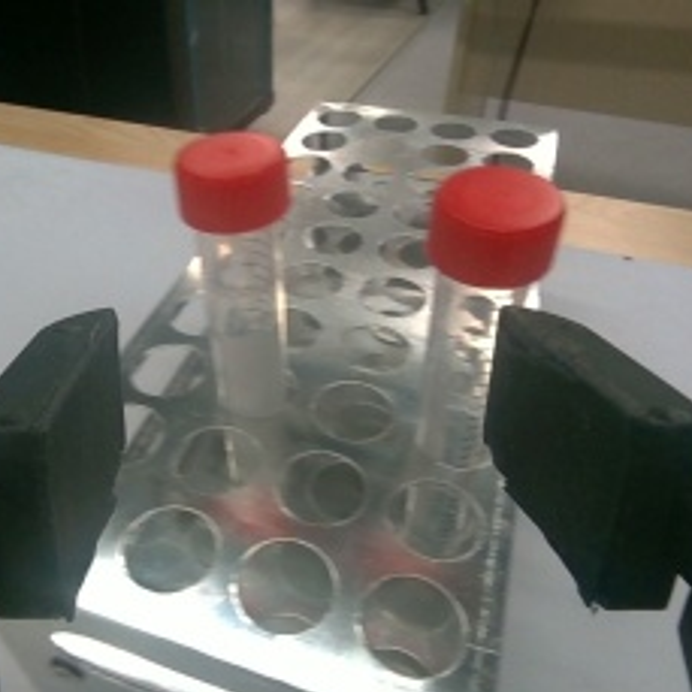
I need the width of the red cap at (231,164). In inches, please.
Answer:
0.8in.
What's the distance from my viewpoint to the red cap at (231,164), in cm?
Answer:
11.6cm.
